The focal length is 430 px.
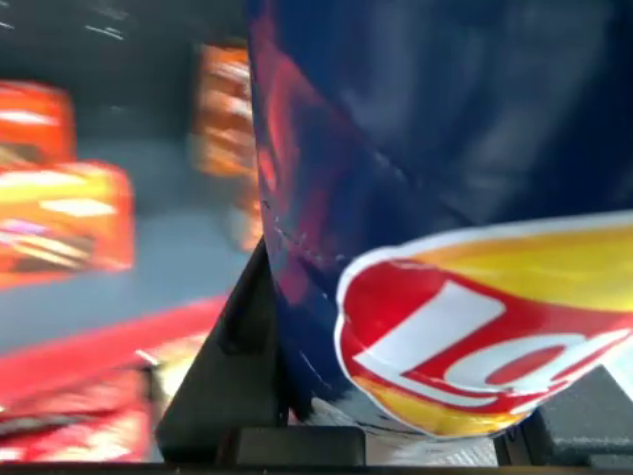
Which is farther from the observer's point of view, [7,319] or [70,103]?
[70,103]

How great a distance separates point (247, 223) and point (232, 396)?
0.455 metres

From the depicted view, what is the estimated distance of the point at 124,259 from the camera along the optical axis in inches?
16.42

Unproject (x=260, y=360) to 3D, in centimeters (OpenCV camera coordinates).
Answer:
(-1.0, 2.3, 8.2)

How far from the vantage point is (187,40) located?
1.698ft

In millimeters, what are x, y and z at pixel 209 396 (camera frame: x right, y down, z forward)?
(-18, 28, 76)

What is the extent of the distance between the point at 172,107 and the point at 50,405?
1.319ft

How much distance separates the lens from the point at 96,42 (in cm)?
48.1

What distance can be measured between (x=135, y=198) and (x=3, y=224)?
0.167 metres

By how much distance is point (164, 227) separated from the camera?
488mm

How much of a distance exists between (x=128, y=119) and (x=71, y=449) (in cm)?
40.8

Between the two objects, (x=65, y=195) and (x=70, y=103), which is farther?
(x=70, y=103)

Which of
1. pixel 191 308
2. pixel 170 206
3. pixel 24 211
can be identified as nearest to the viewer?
pixel 24 211

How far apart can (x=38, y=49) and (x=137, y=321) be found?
0.303 metres

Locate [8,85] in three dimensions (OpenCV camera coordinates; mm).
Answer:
(-318, -158, 471)

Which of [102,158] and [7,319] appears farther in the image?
[102,158]

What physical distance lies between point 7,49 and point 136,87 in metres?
0.122

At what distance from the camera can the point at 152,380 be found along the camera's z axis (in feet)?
2.015

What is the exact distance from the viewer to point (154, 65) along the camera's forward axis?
52.1 cm

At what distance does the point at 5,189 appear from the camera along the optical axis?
0.341 meters

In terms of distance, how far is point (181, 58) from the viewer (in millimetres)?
528

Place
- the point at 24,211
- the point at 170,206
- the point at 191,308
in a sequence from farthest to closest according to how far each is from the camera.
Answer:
1. the point at 170,206
2. the point at 191,308
3. the point at 24,211

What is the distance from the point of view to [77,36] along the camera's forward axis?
46.9 cm
